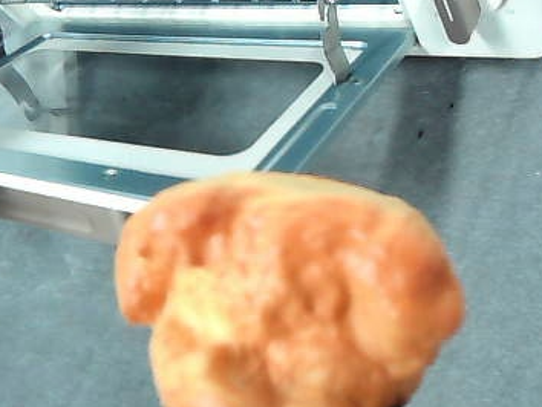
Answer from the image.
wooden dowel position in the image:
Not in view
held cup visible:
No
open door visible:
Yes
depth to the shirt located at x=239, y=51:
Not in the image
